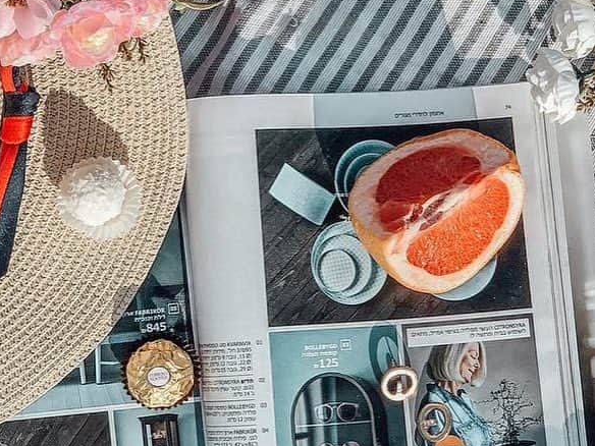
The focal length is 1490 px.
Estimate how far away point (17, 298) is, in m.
0.798
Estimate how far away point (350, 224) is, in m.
0.861
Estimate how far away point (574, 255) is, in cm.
87.8
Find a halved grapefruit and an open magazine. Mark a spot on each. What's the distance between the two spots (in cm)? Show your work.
Halved grapefruit: at (438, 209), depth ≈ 83.5 cm
Open magazine: at (310, 354), depth ≈ 86.3 cm
Offset in the image plane ≈ 11.2 cm
Depth offset = 86.3 - 83.5 = 2.8 cm
Total distance = sqrt(offset in the image plane^2 + depth offset^2) = sqrt(11.2^2 + 2.8^2) = 11.5 cm
